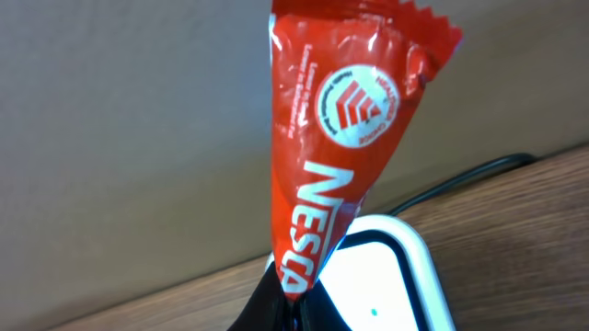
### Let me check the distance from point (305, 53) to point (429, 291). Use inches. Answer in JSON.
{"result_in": 4.9}

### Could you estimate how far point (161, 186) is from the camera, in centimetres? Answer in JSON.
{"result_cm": 20.3}

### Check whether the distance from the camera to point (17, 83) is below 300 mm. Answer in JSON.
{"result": true}

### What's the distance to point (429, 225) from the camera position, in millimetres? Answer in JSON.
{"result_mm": 225}

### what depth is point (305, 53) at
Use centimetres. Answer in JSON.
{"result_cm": 5.6}

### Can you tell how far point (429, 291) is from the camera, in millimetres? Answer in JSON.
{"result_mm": 133}

